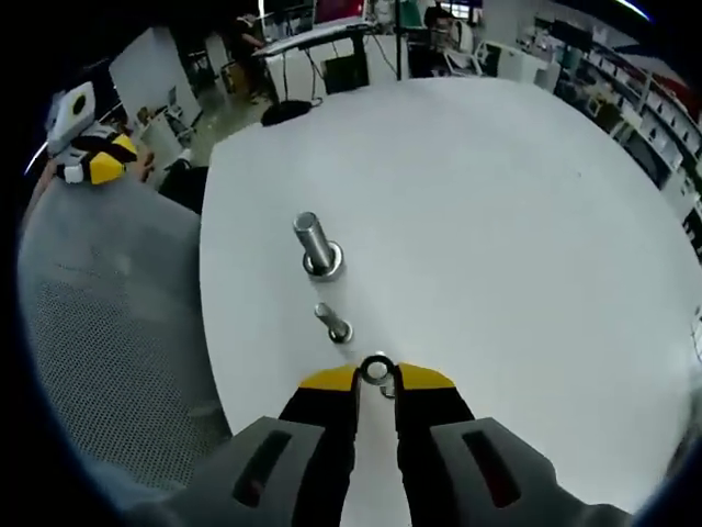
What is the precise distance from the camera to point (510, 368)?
15.5cm

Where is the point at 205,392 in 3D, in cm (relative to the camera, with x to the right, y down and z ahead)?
(-17.3, 13.8, 17.6)

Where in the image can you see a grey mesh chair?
(99, 329)

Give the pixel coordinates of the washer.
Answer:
(376,369)

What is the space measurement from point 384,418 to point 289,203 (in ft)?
0.824

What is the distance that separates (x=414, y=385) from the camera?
0.084 m

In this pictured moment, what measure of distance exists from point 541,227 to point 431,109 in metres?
0.316

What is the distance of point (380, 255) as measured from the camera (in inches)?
8.68

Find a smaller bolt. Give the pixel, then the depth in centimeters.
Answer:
[332, 321], 14.8 centimeters

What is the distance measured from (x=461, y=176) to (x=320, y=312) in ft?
0.807

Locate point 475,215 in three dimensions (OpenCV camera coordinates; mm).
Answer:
(121, -53, 235)

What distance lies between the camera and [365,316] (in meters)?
0.192

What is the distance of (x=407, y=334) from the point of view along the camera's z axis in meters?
0.182

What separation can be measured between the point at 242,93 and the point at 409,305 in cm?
517.6

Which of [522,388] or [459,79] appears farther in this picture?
[459,79]

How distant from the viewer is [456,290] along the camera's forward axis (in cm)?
19.6

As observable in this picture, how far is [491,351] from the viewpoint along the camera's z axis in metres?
0.165

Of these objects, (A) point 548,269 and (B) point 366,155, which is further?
(B) point 366,155

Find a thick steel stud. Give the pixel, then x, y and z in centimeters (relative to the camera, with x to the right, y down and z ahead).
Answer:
(316, 247), at (-3.8, -1.2, 17.4)

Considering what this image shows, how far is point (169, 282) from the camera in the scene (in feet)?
0.713

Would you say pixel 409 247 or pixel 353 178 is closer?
pixel 409 247
